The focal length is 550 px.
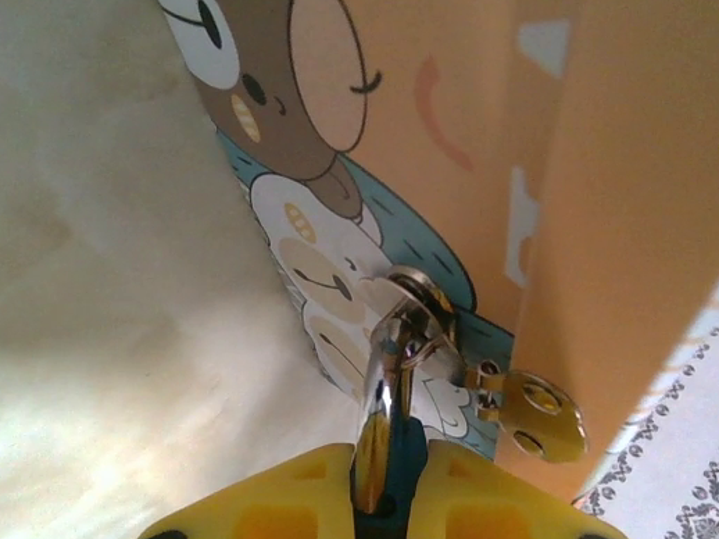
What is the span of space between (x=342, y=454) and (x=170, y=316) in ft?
0.135

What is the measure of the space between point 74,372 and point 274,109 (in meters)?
0.056

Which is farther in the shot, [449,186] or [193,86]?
[193,86]

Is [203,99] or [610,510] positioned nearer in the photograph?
[203,99]

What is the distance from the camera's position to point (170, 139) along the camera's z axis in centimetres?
8.3

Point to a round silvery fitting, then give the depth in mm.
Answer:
(410,292), 74 mm

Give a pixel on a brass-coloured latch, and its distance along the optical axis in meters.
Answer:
[544,417], 0.077 meters

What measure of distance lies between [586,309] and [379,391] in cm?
2.9

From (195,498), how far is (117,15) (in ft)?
0.374

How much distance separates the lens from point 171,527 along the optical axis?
0.065 m

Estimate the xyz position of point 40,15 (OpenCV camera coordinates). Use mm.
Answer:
(-36, -29, 63)

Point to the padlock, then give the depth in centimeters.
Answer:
(382, 382), 7.3 centimeters

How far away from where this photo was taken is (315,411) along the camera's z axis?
166 millimetres

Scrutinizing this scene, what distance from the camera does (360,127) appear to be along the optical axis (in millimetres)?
62

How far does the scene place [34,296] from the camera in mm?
79

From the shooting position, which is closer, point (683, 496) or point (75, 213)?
point (75, 213)

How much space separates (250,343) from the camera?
4.87 inches

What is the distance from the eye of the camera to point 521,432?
85 millimetres

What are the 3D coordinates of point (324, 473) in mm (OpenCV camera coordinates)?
(-5, 30, 80)

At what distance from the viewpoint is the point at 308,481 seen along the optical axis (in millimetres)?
77
